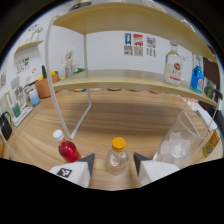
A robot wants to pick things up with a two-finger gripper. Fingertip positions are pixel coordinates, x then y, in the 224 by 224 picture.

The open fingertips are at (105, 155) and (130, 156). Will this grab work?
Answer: Yes

